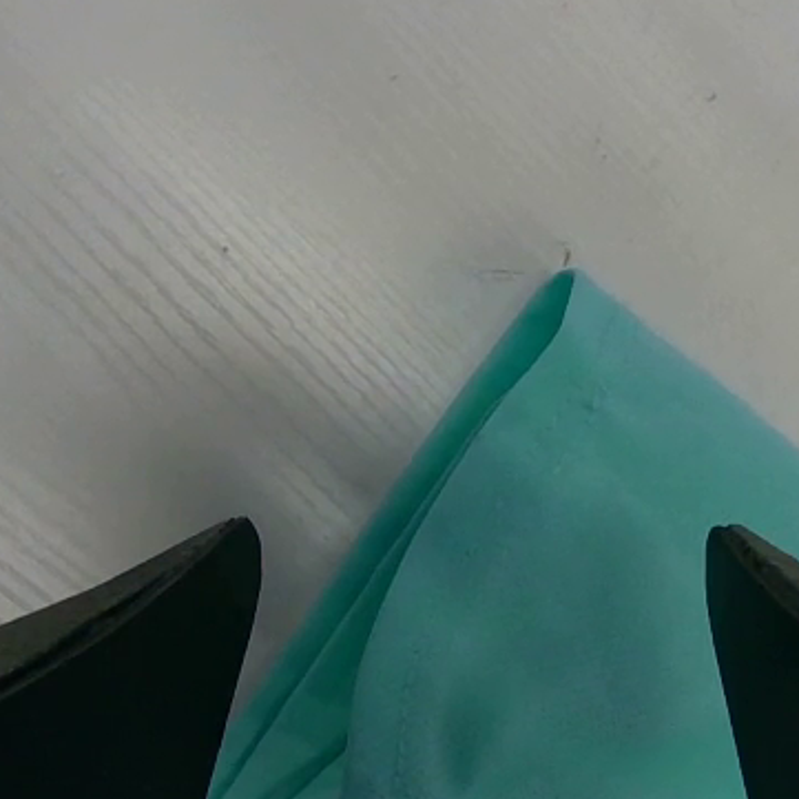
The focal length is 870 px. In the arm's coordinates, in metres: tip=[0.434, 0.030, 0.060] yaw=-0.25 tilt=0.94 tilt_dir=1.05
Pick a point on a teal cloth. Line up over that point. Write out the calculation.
Teal cloth: at (541, 563)
Going straight down, the gripper lands at: (429, 520)
Error right in the image ~ 0.024 m
Error up in the image ~ -0.010 m
Image right, in the arm's axes = (cos(yaw), sin(yaw)) = (cos(-0.25), sin(-0.25)) = (0.969, -0.247)
Image up, in the arm's axes = (-sin(yaw), cos(yaw)) = (0.247, 0.969)
Move = error right * image right + error up * image up = 0.024 * (0.969, -0.247) + (-0.010) * (0.247, 0.969) = (0.021, -0.016) m
Goal = tip + move = (0.434, 0.030) + (0.021, -0.016) = (0.455, 0.014) m
Length of the move = sqrt(0.021**2 + (-0.016)**2) = 0.026 m
Lined up before moving (within 0.02 m)? 0.026 >= 0.02, so no
